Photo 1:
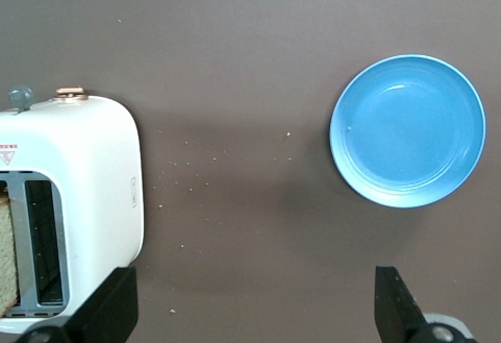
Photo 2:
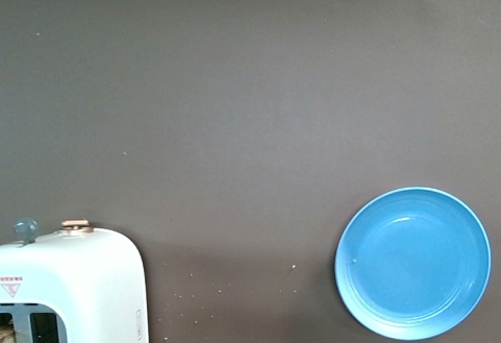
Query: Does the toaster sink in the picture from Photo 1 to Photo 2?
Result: yes
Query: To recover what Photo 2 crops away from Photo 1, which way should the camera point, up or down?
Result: down
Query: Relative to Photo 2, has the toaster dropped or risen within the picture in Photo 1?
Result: risen
